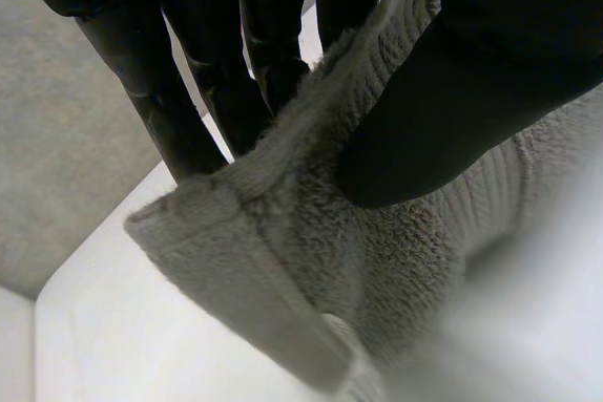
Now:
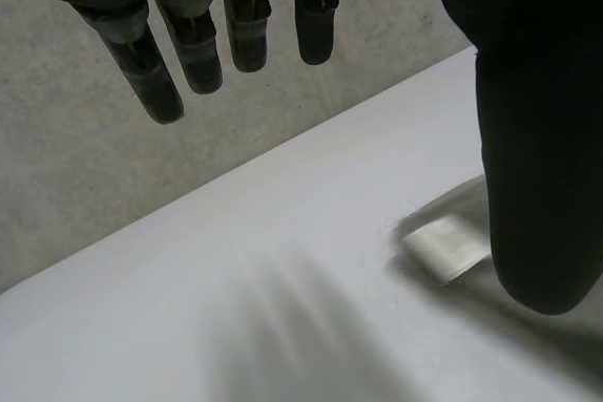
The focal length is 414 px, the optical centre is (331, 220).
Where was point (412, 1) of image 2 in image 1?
out of view
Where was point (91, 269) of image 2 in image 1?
[114, 237]
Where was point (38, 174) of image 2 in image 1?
[36, 176]
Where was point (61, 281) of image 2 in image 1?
[93, 255]
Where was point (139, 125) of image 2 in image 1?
[104, 108]
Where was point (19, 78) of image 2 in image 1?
out of view
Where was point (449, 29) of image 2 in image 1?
out of view
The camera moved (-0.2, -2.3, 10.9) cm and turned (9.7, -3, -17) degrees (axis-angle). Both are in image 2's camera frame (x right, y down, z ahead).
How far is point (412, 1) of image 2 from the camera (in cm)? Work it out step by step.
Match in image 1: out of view, so can't triangulate
Estimated depth ≈ 65.9 cm
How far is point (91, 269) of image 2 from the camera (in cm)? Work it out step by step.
Match in image 1: (114, 237)
Lens distortion: small
With the camera's turn undone = (114, 237) rotated by (-9.7, 3, 17) degrees = (133, 245)
Shift in x = 133 - 91 = 42 px
Pixels from centre = 133 - 331 = -198 px
Depth = (focal length × move right - pixels from centre × move ahead) / shift = (414 × (-0.2) - (-198) × 10.9) / 42 = (-82.8 - (-2158.2)) / 42 = 2075.4 / 42 = 49.4 cm
